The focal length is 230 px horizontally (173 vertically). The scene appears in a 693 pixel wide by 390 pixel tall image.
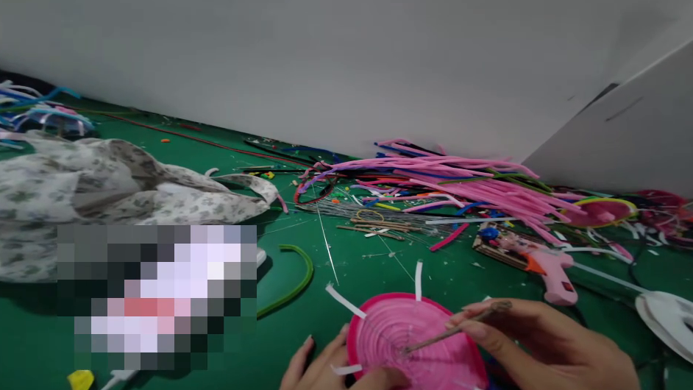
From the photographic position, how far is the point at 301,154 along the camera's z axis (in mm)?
549

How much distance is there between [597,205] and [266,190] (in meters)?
0.611

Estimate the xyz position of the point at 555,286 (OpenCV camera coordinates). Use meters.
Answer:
(0.262, 0.153, 0.277)

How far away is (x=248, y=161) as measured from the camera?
0.493 m

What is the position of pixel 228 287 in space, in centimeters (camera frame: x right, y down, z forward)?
(-13.1, 13.6, 24.1)

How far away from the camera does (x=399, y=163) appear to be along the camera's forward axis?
48.0cm

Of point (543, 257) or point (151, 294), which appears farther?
point (543, 257)

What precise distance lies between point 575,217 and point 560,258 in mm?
214

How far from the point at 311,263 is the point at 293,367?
0.138 meters

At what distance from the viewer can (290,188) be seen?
0.429 meters

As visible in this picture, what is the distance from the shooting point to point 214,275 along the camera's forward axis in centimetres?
23.3

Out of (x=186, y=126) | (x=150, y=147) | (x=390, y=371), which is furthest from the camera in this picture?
(x=186, y=126)

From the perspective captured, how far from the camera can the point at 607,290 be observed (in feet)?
1.049

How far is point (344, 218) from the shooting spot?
1.235 ft

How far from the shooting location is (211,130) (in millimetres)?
598

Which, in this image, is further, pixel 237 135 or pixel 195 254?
pixel 237 135

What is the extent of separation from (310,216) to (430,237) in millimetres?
200

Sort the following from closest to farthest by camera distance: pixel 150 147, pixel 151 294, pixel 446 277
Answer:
pixel 151 294
pixel 446 277
pixel 150 147

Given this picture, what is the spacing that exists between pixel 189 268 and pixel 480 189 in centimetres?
48.9

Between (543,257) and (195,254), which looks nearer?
(195,254)

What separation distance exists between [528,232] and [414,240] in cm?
23.3

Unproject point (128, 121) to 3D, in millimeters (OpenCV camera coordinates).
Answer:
(-518, -227, 560)

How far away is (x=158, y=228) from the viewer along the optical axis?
0.287 metres
